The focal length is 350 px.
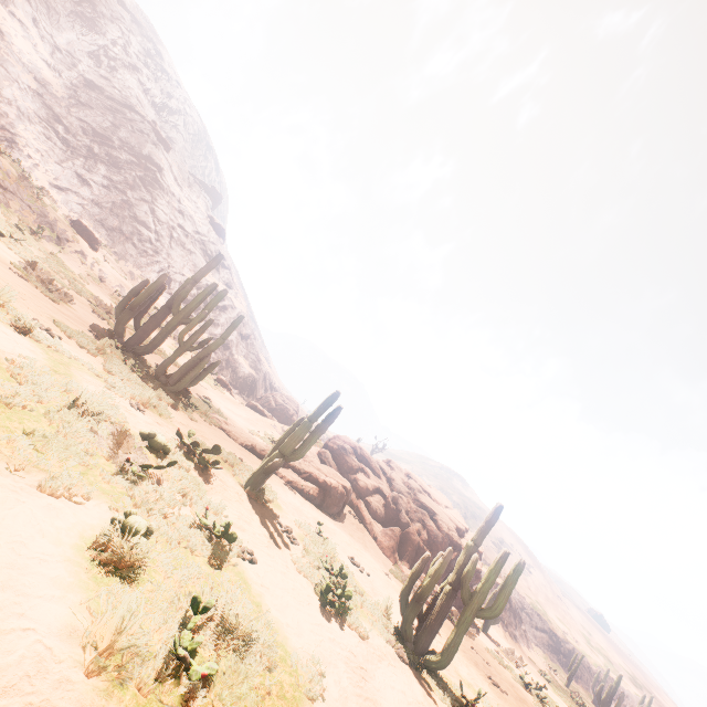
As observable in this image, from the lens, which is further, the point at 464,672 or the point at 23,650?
the point at 464,672

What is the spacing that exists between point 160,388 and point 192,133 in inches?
3171

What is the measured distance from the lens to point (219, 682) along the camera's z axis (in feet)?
10.2

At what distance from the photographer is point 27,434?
13.8 feet

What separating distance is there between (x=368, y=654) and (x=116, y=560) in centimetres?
486

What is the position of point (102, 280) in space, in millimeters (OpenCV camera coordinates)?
(-16996, -4968, 23906)

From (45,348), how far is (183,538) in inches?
199

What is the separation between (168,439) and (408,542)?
14.8 metres

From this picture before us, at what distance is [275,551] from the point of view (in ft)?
23.2

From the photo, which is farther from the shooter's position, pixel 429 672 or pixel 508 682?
pixel 508 682

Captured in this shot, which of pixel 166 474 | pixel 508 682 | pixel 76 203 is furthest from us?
pixel 76 203

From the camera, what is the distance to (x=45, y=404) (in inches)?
204

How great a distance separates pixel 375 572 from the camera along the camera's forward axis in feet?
40.1

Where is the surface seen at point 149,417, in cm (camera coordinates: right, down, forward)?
(-473, 148, 821)

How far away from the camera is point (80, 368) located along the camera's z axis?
7.45m

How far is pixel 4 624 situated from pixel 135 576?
52.8 inches

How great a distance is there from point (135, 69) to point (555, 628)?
11053 cm

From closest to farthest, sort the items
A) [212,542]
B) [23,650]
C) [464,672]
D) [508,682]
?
[23,650] < [212,542] < [464,672] < [508,682]

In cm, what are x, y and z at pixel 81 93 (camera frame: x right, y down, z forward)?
(-3488, -3332, 4528)

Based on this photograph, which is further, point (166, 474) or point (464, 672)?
point (464, 672)

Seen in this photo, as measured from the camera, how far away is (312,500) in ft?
48.8

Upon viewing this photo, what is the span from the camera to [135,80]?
196 ft

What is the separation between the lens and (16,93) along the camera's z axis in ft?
110
